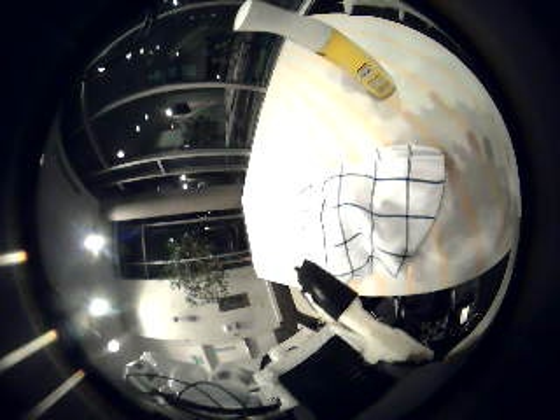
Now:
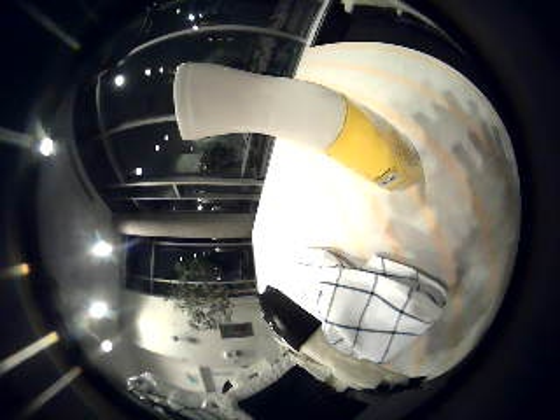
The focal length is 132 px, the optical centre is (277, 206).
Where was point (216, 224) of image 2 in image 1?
[203, 199]
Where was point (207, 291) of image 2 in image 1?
[201, 265]
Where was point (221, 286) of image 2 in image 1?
[214, 259]
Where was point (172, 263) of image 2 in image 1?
[164, 243]
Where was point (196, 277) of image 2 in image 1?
[189, 253]
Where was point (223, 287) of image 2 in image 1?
[216, 260]
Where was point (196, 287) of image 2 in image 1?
[191, 264]
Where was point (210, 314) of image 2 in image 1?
[207, 287]
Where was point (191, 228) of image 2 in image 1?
[179, 205]
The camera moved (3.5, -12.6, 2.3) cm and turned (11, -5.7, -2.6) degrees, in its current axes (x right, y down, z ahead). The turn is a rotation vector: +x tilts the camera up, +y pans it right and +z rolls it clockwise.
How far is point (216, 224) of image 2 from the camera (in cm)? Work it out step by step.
Match in image 1: (203, 199)
Lens distortion: small
Corrected for the turn = (203, 199) rotated by (-11, 5.7, 2.6) degrees = (219, 221)
Parallax in x = 219 - 216 = 3 px, too small to triangulate
Depth by eye ~ 274.0 cm
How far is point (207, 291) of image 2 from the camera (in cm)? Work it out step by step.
Match in image 1: (201, 265)
Lens distortion: too large to triangulate
Depth by eye ~ 191.5 cm
